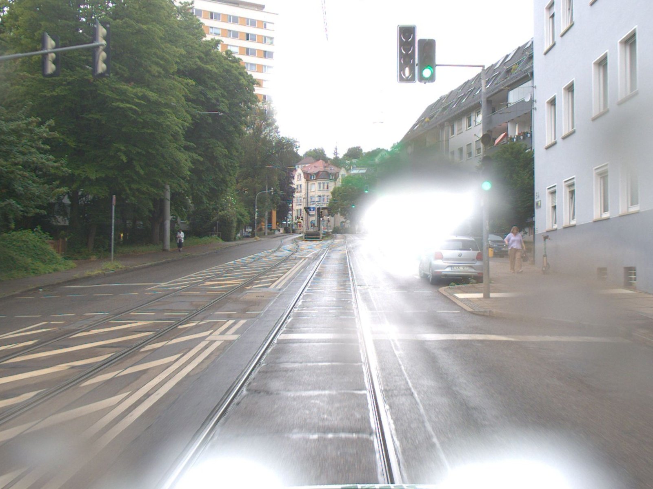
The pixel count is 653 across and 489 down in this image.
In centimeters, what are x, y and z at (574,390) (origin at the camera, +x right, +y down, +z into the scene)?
(264, 149, 690)

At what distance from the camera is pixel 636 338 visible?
1029cm

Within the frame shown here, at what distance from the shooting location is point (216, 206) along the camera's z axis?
204 feet

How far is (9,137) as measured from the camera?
2054 cm

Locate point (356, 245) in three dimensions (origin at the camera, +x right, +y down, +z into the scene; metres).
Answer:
(3.20, 0.11, 70.74)

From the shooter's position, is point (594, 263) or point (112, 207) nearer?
point (594, 263)

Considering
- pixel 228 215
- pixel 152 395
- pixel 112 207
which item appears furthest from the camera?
pixel 228 215

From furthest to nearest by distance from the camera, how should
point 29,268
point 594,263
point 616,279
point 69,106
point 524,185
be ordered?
point 524,185 > point 69,106 > point 29,268 > point 594,263 > point 616,279

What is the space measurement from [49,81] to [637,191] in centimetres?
1517

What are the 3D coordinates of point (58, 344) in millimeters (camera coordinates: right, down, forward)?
(-4232, 1504, 10633)

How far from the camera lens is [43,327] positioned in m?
13.0

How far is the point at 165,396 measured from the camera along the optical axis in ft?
22.7

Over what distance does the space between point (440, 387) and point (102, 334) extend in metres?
6.74

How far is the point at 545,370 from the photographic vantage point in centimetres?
797

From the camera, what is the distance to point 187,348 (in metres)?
9.96

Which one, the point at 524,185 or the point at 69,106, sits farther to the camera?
the point at 524,185

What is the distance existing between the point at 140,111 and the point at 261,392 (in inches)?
1115

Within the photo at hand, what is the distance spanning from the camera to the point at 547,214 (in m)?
23.5

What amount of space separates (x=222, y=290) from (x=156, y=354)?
10.2 m

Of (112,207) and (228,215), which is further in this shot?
(228,215)

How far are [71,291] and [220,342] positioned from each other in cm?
1270

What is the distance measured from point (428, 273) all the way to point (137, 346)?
12709mm

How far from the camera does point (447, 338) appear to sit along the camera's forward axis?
10.4 metres
